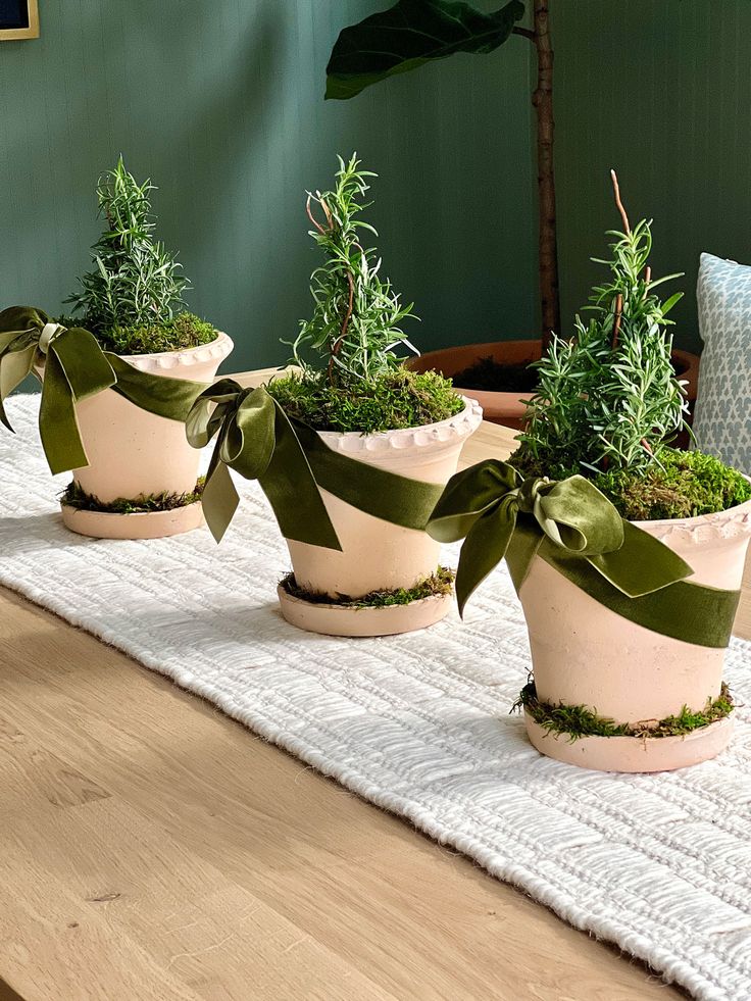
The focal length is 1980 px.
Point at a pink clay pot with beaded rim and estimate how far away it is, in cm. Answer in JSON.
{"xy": [376, 536], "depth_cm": 126.3}
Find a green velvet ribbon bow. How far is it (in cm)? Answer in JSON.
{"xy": [577, 551], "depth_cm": 103.7}
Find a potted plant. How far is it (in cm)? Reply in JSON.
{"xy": [343, 442], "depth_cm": 122.8}
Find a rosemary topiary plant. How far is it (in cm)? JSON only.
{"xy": [356, 330], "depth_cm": 125.8}
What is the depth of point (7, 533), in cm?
153.1
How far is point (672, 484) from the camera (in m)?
1.090
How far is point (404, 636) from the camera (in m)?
1.284
